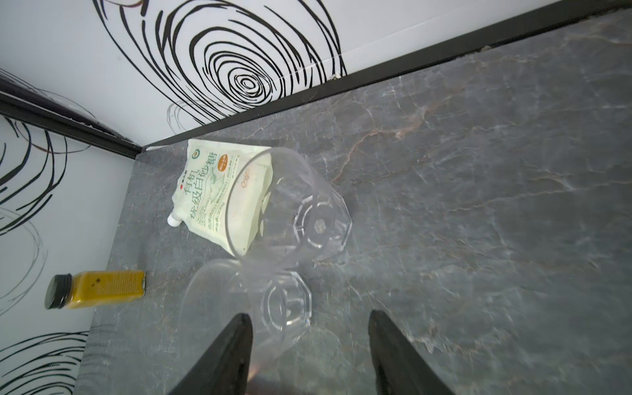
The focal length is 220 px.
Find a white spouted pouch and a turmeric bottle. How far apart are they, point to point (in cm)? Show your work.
White spouted pouch: at (216, 161), depth ~ 34.4 cm
Turmeric bottle: at (89, 288), depth ~ 31.9 cm
Gap in the image plane ~ 24.7 cm
Depth gap = 34.4 - 31.9 = 2.5 cm
Distance = sqrt(gap in the image plane**2 + depth gap**2) = sqrt(24.7**2 + 2.5**2) = 24.8 cm
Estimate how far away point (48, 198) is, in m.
0.46
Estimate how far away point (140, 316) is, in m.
0.37
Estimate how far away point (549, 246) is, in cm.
14.3
